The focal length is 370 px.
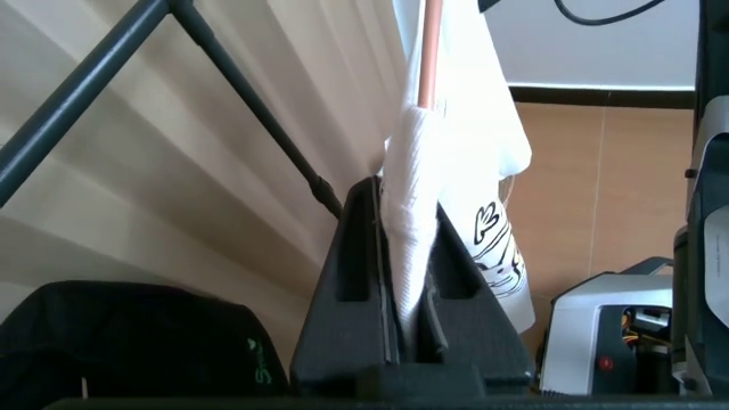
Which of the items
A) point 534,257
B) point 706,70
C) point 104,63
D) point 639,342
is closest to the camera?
point 104,63

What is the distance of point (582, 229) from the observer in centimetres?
121.6

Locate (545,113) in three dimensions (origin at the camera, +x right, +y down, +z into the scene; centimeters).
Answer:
(74.9, -38.1, 148.6)

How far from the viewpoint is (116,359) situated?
0.405 m

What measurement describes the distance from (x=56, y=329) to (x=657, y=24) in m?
1.622

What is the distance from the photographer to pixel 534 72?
1.430 metres

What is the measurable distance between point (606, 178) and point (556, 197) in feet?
0.588

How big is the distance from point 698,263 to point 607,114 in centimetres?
127.5

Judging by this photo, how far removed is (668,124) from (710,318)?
131.0cm

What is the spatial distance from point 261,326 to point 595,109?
1444 millimetres

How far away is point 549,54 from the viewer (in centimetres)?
134.2

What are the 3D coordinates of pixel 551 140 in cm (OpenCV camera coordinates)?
(74.0, -25.7, 141.7)

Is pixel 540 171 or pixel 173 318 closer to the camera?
pixel 173 318

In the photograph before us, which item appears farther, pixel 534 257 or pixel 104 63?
pixel 534 257

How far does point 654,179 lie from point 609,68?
0.422 metres

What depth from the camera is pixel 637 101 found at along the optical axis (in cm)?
134.7

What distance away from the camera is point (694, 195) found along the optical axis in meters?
0.388

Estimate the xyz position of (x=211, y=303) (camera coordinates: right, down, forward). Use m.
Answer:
(-0.255, 0.165, 0.630)

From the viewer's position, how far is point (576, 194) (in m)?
1.284

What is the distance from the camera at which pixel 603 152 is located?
1328 mm

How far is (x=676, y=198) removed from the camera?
3.840 feet

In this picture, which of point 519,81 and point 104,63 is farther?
point 519,81

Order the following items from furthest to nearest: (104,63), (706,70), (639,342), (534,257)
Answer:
(534,257)
(639,342)
(706,70)
(104,63)
